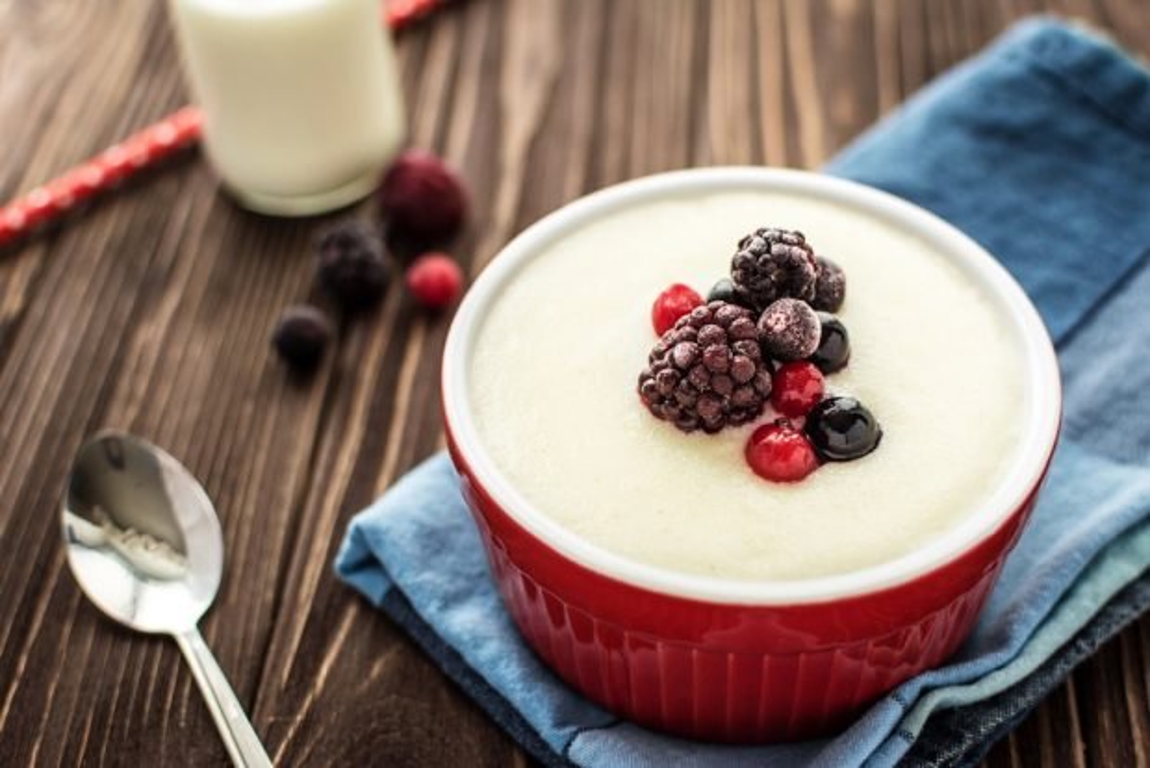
Depth of the red ramekin from the viewer? Round it. roughly 13in
closer to camera: the dark frozen berry on wood at (353, 264) or the black currant berry at (843, 429)? the black currant berry
Tell me if the spoon bowl at (141, 535) is beyond 7in from the camera. Write 1 for yes and 0 for no. 1
